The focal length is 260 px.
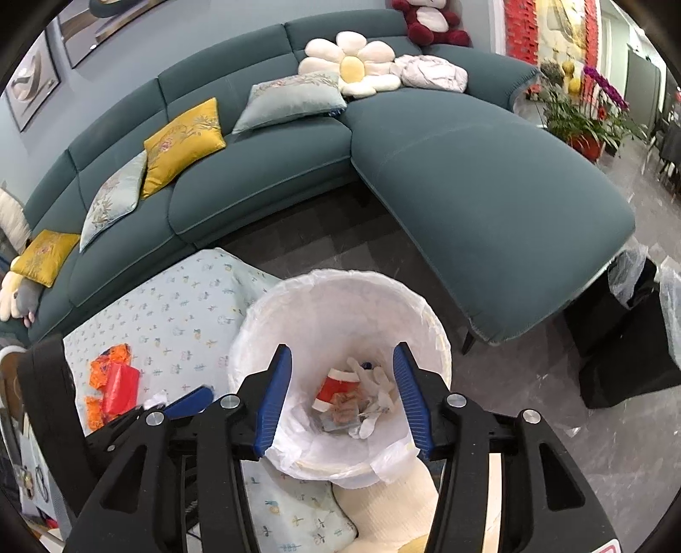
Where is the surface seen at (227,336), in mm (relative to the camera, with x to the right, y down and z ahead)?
(-166, 72, 355)

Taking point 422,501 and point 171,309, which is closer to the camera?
point 422,501

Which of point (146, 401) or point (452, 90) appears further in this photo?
point (452, 90)

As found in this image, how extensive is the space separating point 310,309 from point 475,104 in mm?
1039

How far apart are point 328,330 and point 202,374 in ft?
0.692

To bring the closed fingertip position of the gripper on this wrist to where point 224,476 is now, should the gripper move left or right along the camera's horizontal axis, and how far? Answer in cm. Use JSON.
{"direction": "left", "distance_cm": 3.1}

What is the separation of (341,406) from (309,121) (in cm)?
92.8

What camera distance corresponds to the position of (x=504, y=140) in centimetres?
56.5

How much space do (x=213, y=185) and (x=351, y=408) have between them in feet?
2.588

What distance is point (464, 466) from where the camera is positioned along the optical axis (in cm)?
5.1

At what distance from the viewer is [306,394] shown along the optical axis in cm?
43.8

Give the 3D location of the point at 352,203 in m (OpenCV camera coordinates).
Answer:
(0.044, -0.368, 1.141)

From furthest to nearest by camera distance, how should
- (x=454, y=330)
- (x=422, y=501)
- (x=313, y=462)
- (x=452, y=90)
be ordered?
(x=452, y=90)
(x=454, y=330)
(x=422, y=501)
(x=313, y=462)

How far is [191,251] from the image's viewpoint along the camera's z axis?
92.6 centimetres

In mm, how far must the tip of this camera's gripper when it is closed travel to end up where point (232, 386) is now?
211

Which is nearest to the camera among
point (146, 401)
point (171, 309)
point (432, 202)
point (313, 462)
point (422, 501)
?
point (313, 462)

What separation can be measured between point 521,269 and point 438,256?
0.562 ft

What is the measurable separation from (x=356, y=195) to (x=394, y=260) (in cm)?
42.2

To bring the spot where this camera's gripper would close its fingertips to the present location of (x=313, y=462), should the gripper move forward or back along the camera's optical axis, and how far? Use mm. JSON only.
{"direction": "forward", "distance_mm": 94}

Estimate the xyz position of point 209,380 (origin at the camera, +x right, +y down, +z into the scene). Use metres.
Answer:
(-0.185, 0.131, 0.319)

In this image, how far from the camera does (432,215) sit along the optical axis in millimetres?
511

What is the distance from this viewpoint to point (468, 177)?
50.3 cm

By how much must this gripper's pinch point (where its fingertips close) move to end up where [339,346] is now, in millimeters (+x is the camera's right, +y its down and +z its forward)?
(-5, 71, 334)

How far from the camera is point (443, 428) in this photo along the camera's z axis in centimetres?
7.0

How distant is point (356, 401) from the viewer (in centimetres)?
43.9

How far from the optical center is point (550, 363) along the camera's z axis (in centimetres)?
61.1

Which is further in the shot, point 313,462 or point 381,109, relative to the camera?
point 381,109
